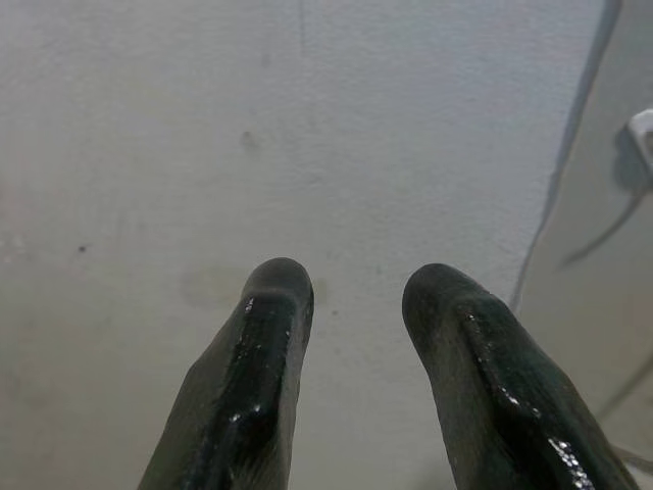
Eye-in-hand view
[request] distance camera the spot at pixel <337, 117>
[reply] Around 31.2 cm.
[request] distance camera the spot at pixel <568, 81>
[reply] Around 25.0 cm.
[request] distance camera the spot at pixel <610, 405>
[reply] Around 26.5 cm.
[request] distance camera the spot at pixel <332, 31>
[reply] Around 30.4 cm.
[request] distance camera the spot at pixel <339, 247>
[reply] Around 32.8 cm.
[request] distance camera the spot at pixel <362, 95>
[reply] Around 30.2 cm.
